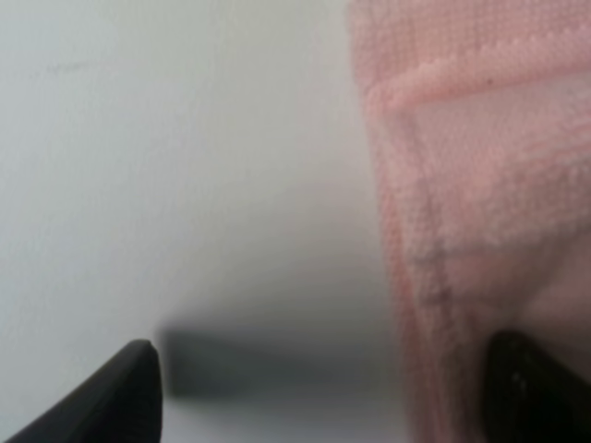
Depth of the point at [330, 72] from the viewer?
[1] 2.6 inches
[2] 3.8 inches
Answer: 2
Does the gap between the lens and the point at [173, 182] exceed 2 inches?
[1] Yes
[2] No
Answer: 1
Distance of the point at [566, 322] from the lens?
[1] 4.3 inches
[2] 2.6 inches
[3] 7.2 inches
Answer: 1
What's the camera's distance to the point at [373, 187]?
[1] 1.5 inches
[2] 2.1 inches
[3] 2.9 inches
[4] 4.1 inches
Answer: 4
Compute the depth of the point at [512, 106] in camera coordinates.
[1] 7.7 inches
[2] 14.9 inches
[3] 2.0 inches
[4] 3.9 inches
Answer: 4
